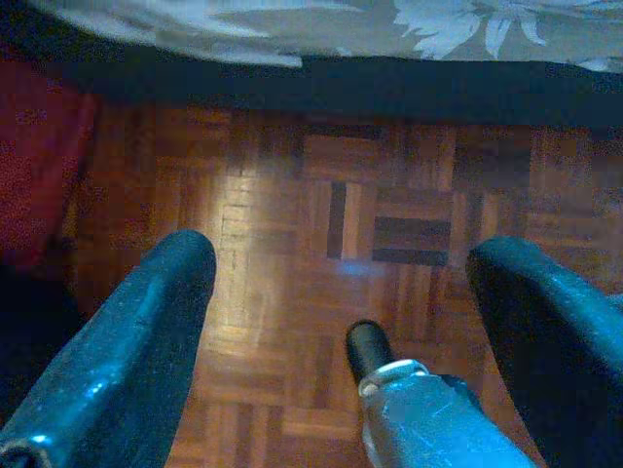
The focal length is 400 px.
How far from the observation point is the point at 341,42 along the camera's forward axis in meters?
0.380

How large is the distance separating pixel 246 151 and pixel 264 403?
419 millimetres

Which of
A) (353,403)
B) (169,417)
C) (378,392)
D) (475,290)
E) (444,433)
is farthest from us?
(353,403)

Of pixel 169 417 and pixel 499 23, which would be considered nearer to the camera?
pixel 169 417

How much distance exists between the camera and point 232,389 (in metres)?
0.658

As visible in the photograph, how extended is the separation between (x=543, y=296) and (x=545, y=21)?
369mm

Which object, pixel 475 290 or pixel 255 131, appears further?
pixel 255 131

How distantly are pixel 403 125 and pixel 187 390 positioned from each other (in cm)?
64.1

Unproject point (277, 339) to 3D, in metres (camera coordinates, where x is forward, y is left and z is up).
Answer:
(0.657, 0.063, -0.175)

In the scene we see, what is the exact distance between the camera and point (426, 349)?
658mm

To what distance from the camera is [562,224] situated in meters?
0.665

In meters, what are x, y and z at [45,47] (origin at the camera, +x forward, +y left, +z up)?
(0.440, 0.302, 0.208)

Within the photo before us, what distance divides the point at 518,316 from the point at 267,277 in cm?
59.7

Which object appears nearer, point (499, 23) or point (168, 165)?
point (499, 23)

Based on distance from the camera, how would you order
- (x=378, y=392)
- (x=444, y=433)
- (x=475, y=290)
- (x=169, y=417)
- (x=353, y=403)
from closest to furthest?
1. (x=169, y=417)
2. (x=475, y=290)
3. (x=444, y=433)
4. (x=378, y=392)
5. (x=353, y=403)

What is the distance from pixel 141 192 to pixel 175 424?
656mm

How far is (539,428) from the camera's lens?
0.073 metres

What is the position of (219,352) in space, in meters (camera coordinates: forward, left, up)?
(0.659, 0.160, -0.197)

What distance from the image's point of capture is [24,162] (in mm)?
550

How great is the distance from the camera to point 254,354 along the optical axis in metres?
0.657

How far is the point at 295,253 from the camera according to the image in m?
0.662

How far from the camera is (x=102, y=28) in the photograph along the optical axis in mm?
386

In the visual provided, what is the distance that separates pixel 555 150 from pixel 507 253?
2.282 feet
